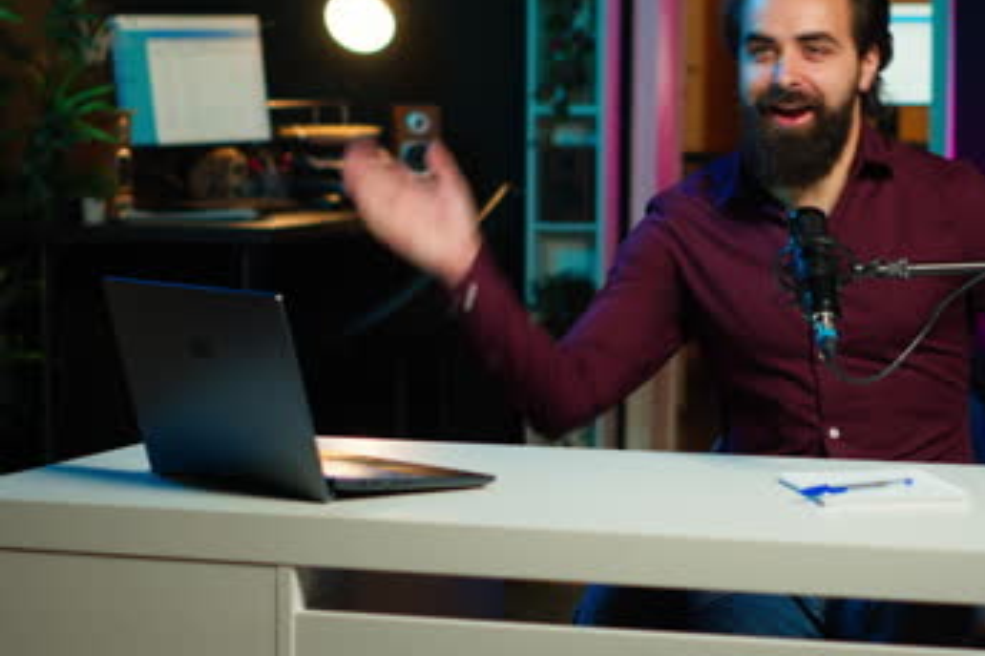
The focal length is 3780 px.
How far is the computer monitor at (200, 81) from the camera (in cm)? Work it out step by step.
Edges: (114, 82), (266, 82)
Real span parallel to the image plane: about 25.3 cm
Span in pixels = 266 - 114 = 152 px
Depth = focal length * real span / span in pixels = 3780 * 25.3 / 152 = 629.2 cm
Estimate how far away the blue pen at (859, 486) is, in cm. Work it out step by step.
Edges: (800, 495), (911, 478)
Real span parallel to the image plane: about 9.2 cm
Span in pixels = sqrt((911 - 800)^2 + (495 - 478)^2) = 112 px
Depth = focal length * real span / span in pixels = 3780 * 9.2 / 112 = 310.5 cm
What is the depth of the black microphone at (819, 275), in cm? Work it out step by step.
Edges: (804, 207), (830, 359)
Real span parallel to the image plane: about 12.2 cm
Span in pixels = sqrt((830 - 804)^2 + (359 - 207)^2) = 154 px
Depth = focal length * real span / span in pixels = 3780 * 12.2 / 154 = 299.5 cm
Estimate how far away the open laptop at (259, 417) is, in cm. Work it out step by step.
Edges: (144, 446), (494, 478)
Real span parallel to the image plane: about 28.6 cm
Span in pixels = sqrt((494 - 144)^2 + (478 - 446)^2) = 351 px
Depth = focal length * real span / span in pixels = 3780 * 28.6 / 351 = 308.0 cm
